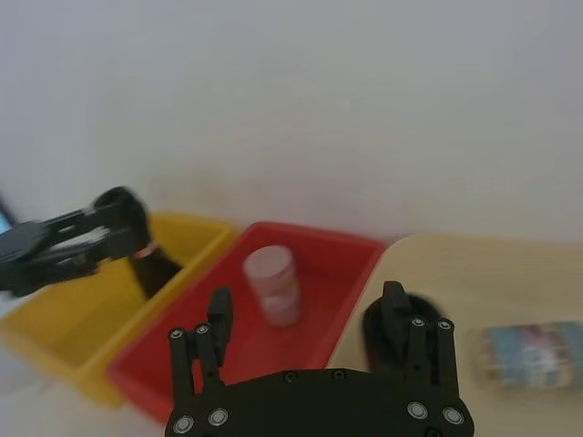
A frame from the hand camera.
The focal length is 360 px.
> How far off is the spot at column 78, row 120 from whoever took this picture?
About 52.5 cm from the camera.
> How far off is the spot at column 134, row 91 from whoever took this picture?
About 44.2 cm from the camera.
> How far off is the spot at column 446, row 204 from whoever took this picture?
About 34.5 cm from the camera.
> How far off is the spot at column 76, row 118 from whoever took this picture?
About 52.6 cm from the camera.
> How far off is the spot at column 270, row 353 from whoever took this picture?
About 37.4 cm from the camera.
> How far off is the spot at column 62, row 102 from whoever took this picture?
About 51.9 cm from the camera.
